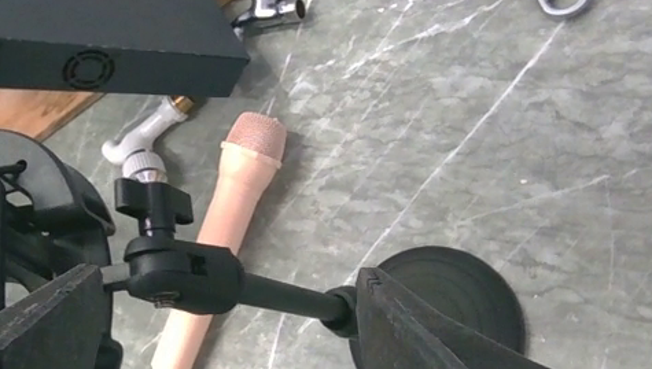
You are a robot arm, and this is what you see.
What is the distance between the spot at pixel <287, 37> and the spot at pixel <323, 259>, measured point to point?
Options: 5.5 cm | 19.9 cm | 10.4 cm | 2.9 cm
19.9 cm
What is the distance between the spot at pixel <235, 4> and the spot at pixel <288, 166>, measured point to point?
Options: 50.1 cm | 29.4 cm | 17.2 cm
17.2 cm
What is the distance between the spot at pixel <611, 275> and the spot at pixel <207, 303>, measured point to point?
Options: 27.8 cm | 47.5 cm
27.8 cm
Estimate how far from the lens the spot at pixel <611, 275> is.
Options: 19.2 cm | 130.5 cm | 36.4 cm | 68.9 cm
36.4 cm
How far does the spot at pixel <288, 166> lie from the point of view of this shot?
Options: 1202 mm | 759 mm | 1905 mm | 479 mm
479 mm
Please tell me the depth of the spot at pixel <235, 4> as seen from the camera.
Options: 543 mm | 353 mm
543 mm
